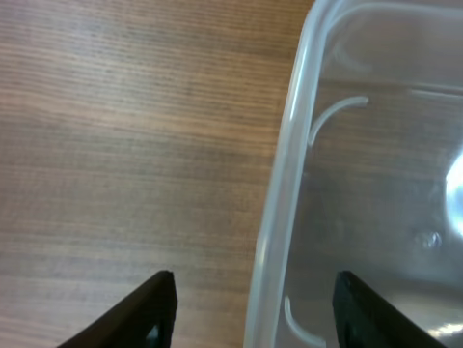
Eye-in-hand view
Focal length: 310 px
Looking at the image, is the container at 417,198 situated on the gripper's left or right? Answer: Right.
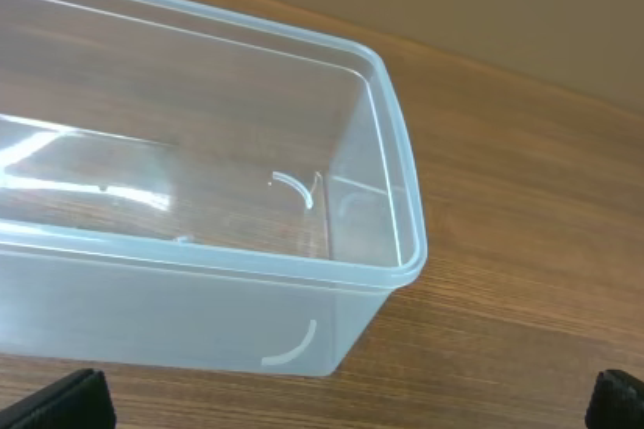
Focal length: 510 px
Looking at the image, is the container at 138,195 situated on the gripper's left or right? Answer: Left.
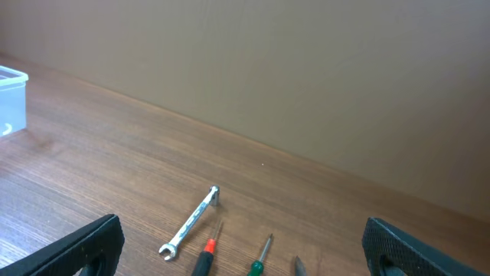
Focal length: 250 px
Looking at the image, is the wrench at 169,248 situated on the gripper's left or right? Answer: Left.
